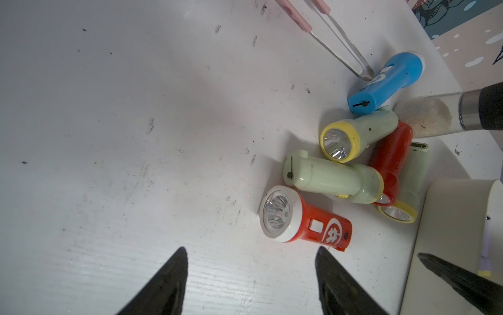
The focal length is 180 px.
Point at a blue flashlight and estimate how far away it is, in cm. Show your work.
Location: (402, 70)
Endpoints: (349, 108), (421, 56)
Apparent span = √((421 − 349)² + (108 − 56)²) = 89 px
Physical span ≈ 11.9 cm
Depth = focal length × physical span / apparent span = 180 × 11.9 / 89 = 24.1 cm
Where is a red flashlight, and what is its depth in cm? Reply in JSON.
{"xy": [392, 149], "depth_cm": 24.5}
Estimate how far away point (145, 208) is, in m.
0.146
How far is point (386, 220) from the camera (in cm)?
29.0
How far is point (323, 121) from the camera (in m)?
0.228
